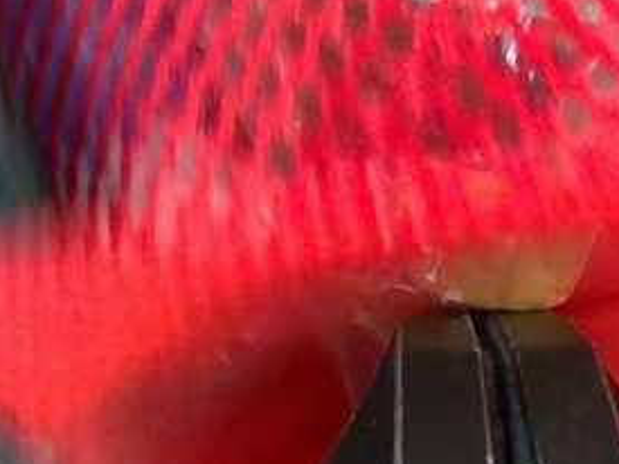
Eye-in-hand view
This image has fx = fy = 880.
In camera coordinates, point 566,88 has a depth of 7.3 cm.
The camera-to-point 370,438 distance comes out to 6.7 cm.
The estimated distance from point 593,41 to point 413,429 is 3.5 cm.
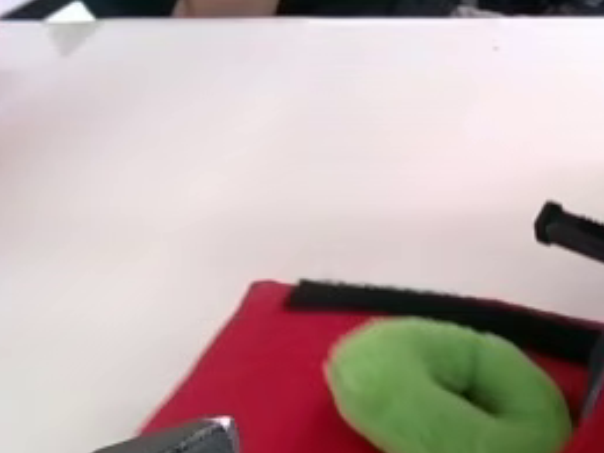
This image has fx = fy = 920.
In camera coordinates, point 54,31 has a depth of 83.8 cm.
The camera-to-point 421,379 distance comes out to 23.2 cm.
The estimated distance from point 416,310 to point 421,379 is 7.1 cm.
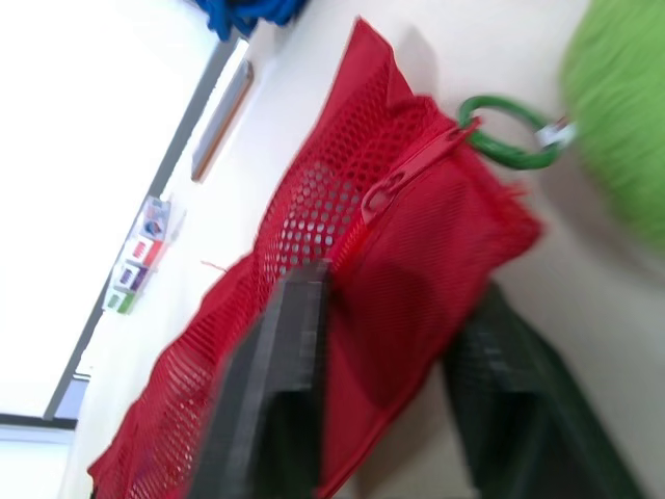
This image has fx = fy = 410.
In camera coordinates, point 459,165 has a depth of 8.3 cm.
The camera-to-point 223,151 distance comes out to 46.1 cm.
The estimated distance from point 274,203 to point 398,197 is 7.7 cm.
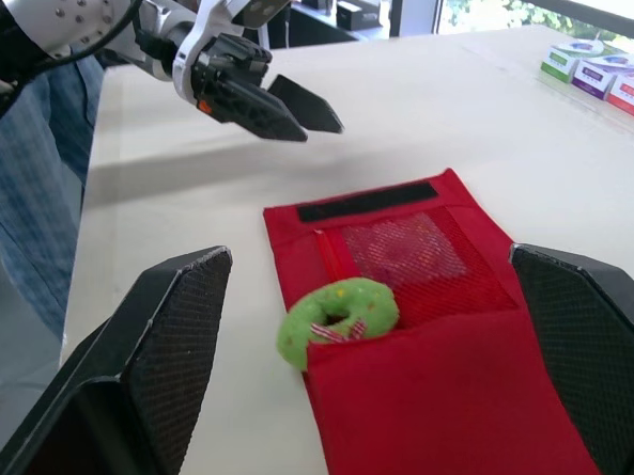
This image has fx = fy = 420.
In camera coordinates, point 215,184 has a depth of 39.1 cm.
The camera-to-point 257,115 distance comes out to 30.6 cm.
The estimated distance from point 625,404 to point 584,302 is 1.7 cm.
